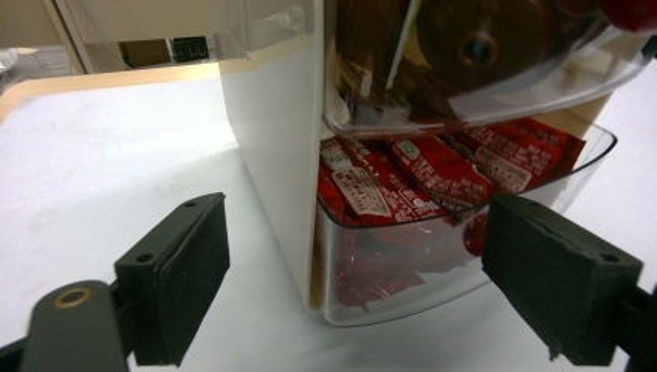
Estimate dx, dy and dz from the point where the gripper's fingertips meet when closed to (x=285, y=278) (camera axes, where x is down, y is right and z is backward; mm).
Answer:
(39, -31, -57)

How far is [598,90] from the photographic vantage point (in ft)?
0.337

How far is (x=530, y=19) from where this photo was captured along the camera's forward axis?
0.243ft

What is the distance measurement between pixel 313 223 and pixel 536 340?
13.2 cm

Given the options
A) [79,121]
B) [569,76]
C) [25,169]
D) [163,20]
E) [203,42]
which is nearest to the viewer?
[569,76]

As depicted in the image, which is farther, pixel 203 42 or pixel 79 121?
pixel 203 42

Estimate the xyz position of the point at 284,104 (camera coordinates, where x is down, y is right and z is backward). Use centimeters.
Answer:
(-2.0, -1.1, -8.3)

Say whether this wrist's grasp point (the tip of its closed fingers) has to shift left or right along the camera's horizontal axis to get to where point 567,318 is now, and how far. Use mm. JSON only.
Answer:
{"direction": "right", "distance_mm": 39}

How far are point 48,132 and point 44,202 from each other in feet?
0.290

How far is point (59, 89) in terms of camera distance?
13.77 inches

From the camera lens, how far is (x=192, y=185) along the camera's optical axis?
22.0 centimetres

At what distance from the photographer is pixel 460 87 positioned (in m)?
0.091

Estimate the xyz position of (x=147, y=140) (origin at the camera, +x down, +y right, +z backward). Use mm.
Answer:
(-35, -139, -257)

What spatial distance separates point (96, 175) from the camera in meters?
0.223

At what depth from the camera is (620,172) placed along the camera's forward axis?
249 millimetres

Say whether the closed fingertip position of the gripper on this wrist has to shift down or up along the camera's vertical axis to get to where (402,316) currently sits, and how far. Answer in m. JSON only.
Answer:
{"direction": "down", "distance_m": 0.053}

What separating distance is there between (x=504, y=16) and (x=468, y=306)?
0.133 m

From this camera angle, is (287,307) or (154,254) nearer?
(154,254)

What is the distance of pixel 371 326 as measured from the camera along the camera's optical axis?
0.502 feet

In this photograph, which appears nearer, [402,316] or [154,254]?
[154,254]

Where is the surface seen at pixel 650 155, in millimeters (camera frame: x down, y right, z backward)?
(-25, 258, -269)

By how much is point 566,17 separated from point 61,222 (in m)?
0.246

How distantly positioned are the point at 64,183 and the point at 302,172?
21.3cm

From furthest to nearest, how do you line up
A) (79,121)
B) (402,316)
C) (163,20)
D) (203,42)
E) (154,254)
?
(203,42), (163,20), (79,121), (402,316), (154,254)

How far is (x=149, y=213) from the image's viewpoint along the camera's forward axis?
20.1 cm

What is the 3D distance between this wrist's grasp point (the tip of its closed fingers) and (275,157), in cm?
3.2

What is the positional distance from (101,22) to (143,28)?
0.487 ft
